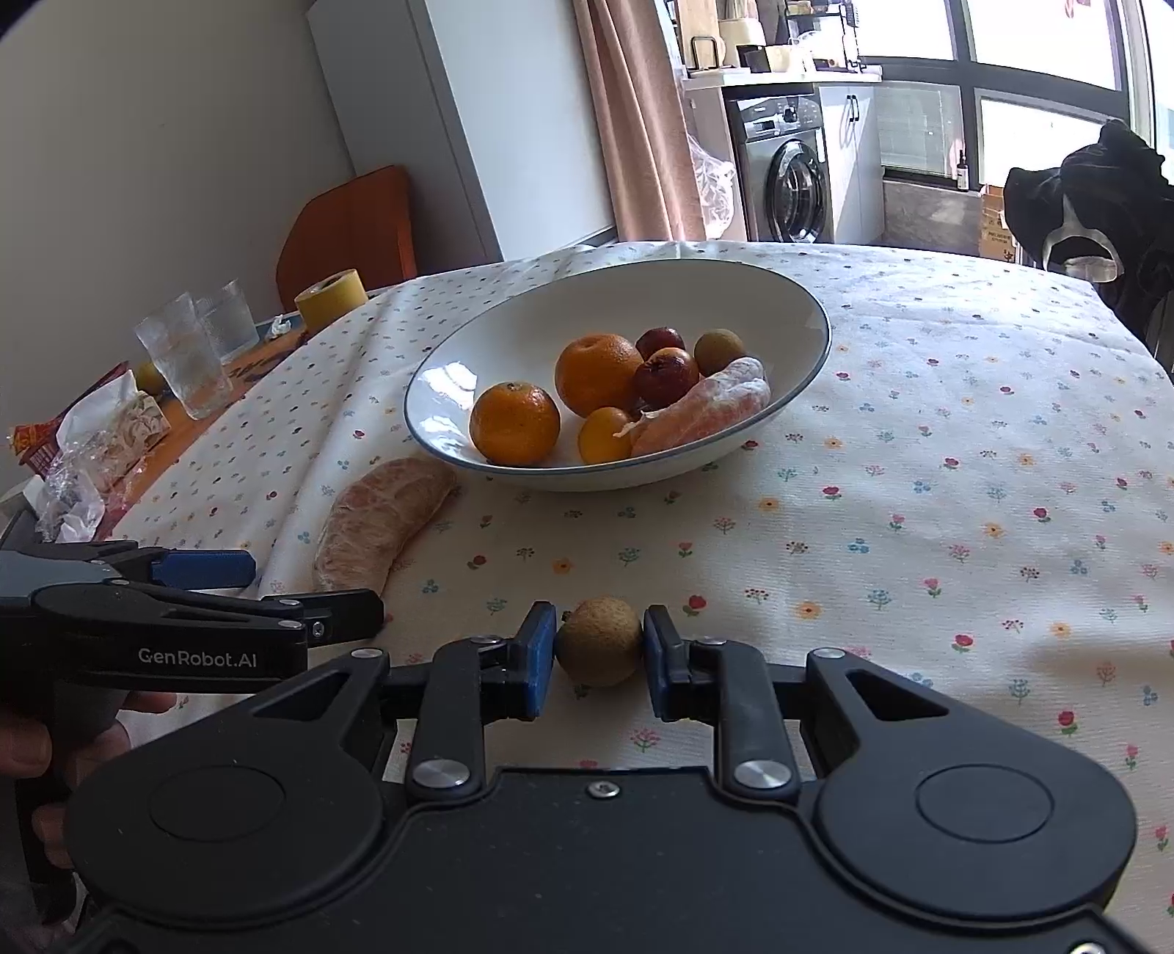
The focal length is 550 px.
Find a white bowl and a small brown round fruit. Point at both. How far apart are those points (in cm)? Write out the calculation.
White bowl: pixel (515, 339), depth ≈ 31.8 cm
Small brown round fruit: pixel (596, 643), depth ≈ 12.4 cm
Offset across the image ≈ 13.4 cm
Depth offset = 31.8 - 12.4 = 19.4 cm
Total distance = √(offset across the image² + depth offset²) = √(13.4² + 19.4²) = 23.6 cm
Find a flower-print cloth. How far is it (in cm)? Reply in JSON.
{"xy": [960, 508], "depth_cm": 17.6}
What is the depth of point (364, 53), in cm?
83.4
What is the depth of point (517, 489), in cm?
24.3
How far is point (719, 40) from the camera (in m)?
1.260
